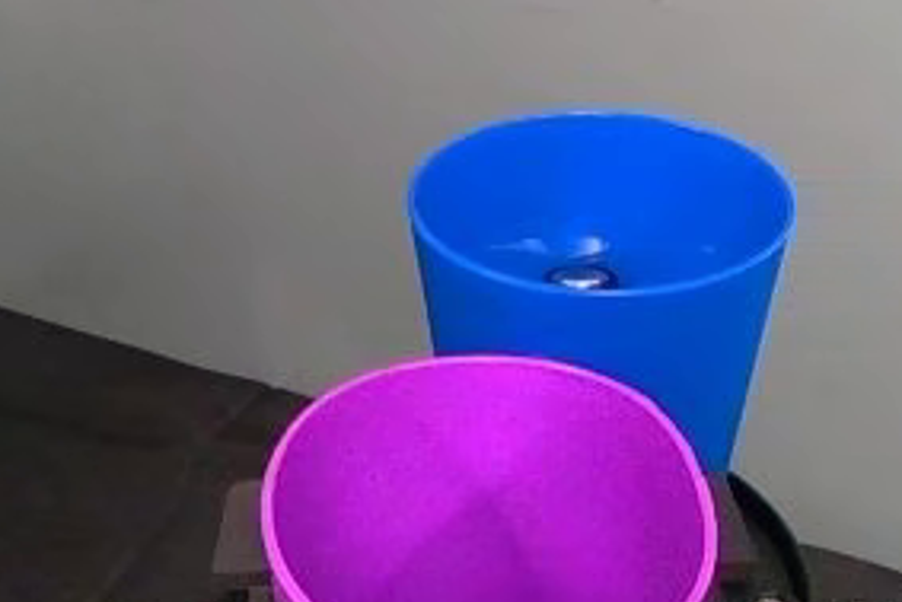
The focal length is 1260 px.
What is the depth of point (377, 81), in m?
0.727
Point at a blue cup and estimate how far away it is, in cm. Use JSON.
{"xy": [603, 240], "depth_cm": 23.0}
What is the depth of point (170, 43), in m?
0.783
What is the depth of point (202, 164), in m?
0.823
